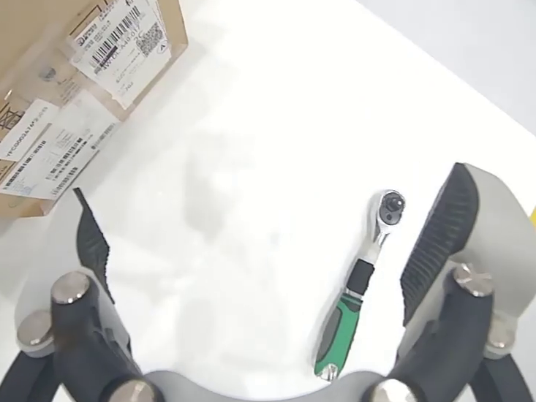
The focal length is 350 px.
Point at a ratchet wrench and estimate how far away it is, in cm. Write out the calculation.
Position in the image: (386, 211)
Endpoints: (322, 378), (393, 190)
Apparent span = √((393 - 322)² + (378 - 190)²) = 201 px
Physical span ≈ 19.0 cm
Distance from the camera = focal length · physical span / apparent span = 350 · 19.0 / 201 = 33.1 cm
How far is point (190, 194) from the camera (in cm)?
36.1
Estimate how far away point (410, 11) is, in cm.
112.2
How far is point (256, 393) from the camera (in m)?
0.345
